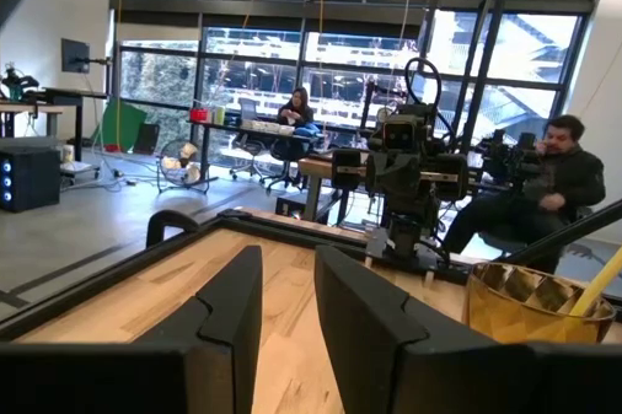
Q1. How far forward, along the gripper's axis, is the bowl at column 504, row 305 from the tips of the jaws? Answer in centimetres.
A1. Still 13.8 cm.

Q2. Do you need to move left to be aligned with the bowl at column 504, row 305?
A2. No

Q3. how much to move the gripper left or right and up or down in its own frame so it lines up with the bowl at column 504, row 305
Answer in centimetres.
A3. It's 16.4 cm to the right and 11.0 cm down.

